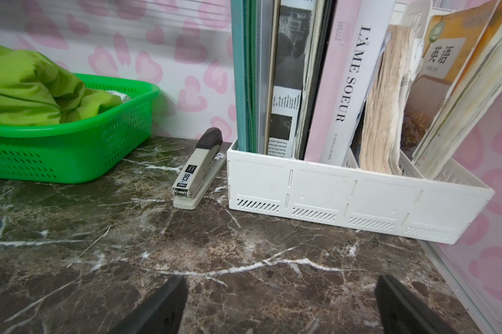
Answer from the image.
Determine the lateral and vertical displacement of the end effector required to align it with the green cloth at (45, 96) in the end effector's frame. 27.5 cm left / 6.3 cm up.
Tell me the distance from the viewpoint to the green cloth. 22.9 cm.
